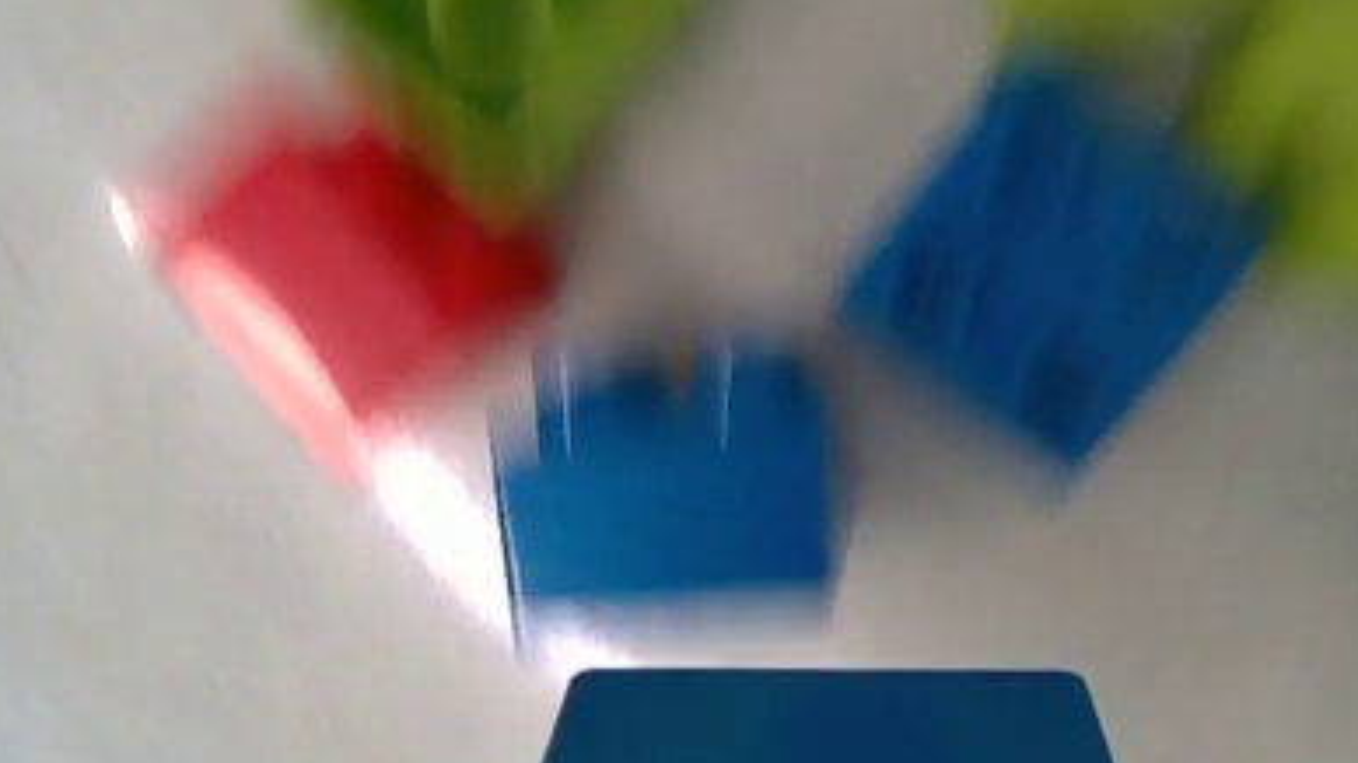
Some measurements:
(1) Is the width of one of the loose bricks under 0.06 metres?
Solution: yes
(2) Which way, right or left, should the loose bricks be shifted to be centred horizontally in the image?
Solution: left
